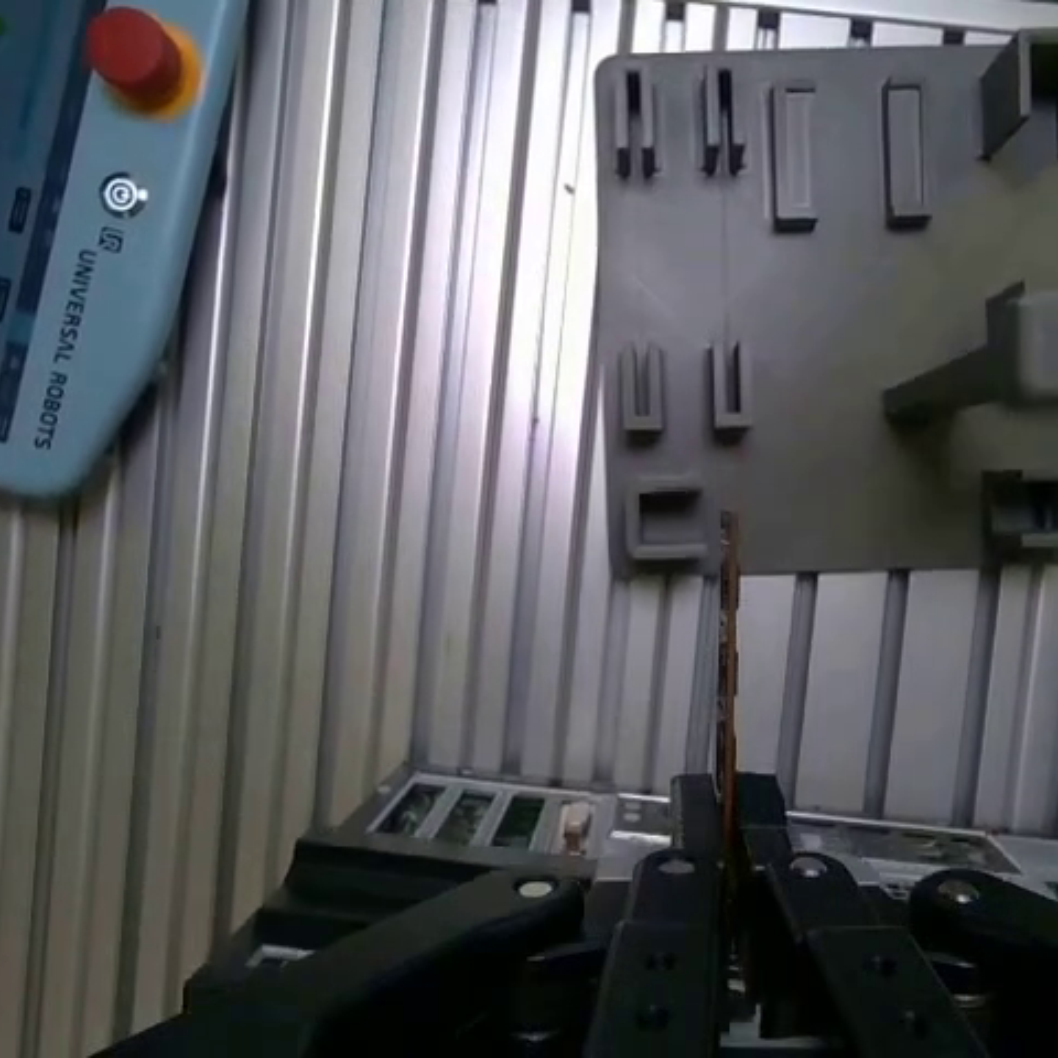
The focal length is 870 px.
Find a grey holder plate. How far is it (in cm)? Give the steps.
Position in the image: (814, 232)
Endpoints: (853, 52), (866, 570)
Size in pixels = √((866 − 853)² + (570 − 52)²) = 518 px
Real size ≈ 21.4 cm
Depth = focal length × real size / size in pixels = 870 × 21.4 / 518 = 35.9 cm
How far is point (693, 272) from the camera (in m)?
0.36
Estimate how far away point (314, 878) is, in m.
0.23
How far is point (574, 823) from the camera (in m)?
0.33
